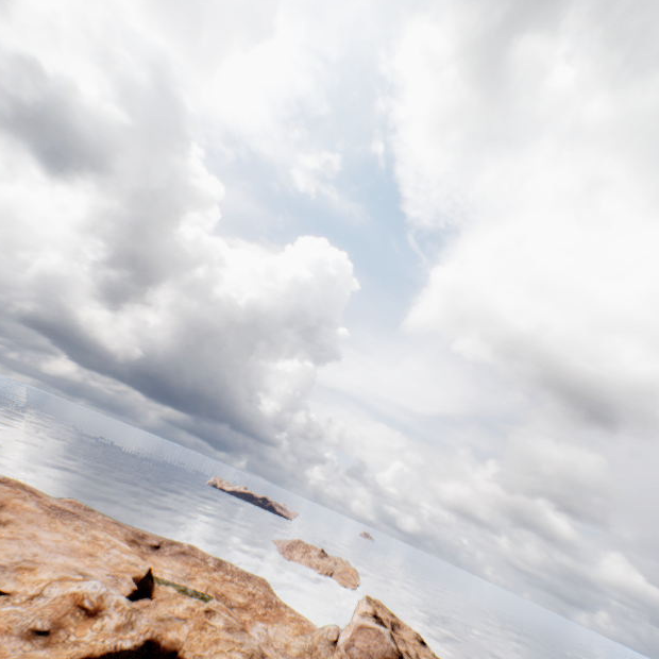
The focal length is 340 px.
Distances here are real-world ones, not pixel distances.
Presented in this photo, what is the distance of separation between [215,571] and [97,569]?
20.8 metres

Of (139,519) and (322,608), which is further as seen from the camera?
(139,519)

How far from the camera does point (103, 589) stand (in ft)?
68.4

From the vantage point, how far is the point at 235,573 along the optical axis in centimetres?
4480

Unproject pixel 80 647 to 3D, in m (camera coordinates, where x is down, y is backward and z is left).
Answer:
(16.06, -17.01, 12.54)

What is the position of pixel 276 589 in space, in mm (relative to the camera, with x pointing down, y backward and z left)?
(52992, -68945, 10748)

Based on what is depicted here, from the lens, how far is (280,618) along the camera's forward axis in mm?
40825

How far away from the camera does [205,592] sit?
37.0 meters

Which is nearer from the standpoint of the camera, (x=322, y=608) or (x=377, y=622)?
(x=377, y=622)

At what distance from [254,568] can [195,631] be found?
64.5 m

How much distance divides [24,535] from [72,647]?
1287cm

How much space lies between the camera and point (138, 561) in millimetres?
30375

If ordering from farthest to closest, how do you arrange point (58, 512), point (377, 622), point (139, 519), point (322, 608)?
point (139, 519), point (322, 608), point (377, 622), point (58, 512)

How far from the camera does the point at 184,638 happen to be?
2092 cm

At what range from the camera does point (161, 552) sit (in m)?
39.8

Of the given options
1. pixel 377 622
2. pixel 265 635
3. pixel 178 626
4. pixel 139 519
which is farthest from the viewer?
pixel 139 519

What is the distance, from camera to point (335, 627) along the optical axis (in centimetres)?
3850

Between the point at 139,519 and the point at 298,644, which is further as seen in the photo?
the point at 139,519

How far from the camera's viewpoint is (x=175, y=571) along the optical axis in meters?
37.7

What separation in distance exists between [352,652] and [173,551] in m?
23.1

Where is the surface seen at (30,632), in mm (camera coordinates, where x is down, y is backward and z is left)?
(14980, -16618, 14714)

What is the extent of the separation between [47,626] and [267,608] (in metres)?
30.8

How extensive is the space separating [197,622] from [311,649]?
20.3 metres
